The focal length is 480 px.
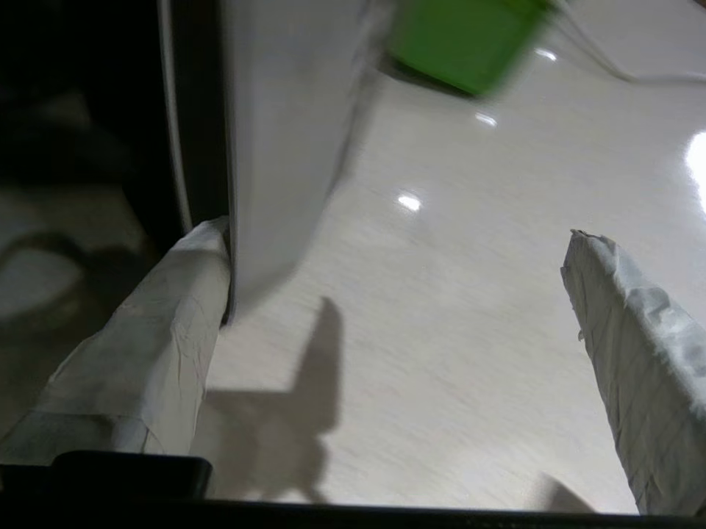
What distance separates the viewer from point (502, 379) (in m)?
0.301

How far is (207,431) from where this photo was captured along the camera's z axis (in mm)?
248

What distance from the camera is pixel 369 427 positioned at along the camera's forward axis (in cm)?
26.8

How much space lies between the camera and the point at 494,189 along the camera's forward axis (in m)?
0.376

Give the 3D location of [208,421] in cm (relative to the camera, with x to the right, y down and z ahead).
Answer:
(-7.6, 8.3, 25.0)

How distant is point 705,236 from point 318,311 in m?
0.350

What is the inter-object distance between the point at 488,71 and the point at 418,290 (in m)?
0.230

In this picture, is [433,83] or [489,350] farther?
[433,83]

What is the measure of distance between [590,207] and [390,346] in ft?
0.731

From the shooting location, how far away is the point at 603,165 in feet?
1.371

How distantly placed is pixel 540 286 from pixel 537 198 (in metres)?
0.082

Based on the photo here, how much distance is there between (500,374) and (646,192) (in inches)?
9.46

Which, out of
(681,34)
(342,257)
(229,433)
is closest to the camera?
(229,433)

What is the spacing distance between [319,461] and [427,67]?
323 mm

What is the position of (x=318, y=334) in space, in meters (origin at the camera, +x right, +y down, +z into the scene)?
(-0.021, 0.042, 0.287)

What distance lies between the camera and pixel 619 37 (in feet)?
1.669

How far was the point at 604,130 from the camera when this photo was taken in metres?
0.440

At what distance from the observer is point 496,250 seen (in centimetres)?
34.8

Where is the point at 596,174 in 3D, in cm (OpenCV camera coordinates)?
(21.3, -7.9, 41.1)

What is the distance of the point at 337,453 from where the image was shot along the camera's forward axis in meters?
0.257

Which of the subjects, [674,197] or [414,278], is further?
[674,197]

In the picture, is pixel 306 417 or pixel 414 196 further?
pixel 414 196

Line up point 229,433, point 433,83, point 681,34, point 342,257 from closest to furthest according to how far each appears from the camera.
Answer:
1. point 229,433
2. point 342,257
3. point 433,83
4. point 681,34
